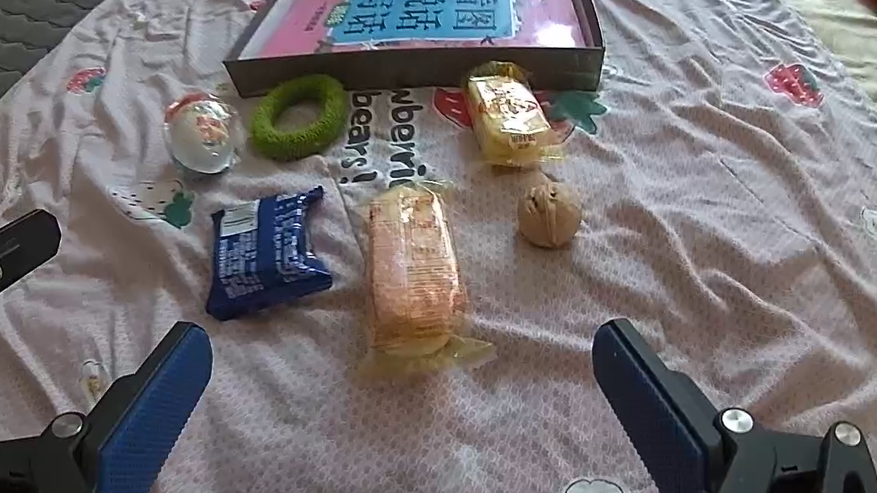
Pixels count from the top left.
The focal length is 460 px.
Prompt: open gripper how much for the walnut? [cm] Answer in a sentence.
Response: The width of the walnut is 3.3 cm.

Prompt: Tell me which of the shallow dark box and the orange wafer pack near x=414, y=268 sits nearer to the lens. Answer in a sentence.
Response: In the depth comparison of the shallow dark box and the orange wafer pack near x=414, y=268, the closer one is the orange wafer pack.

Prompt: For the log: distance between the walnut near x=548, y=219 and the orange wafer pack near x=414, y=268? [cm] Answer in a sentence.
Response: The segment joining the walnut and the orange wafer pack near x=414, y=268 has a length of 7.0 cm.

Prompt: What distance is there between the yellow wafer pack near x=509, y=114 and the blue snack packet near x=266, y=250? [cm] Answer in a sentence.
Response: Measured in 3D, the distance from the yellow wafer pack near x=509, y=114 to the blue snack packet is 15.8 cm.

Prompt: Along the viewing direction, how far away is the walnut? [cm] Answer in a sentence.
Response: The camera is separated from the walnut by 21.3 cm.

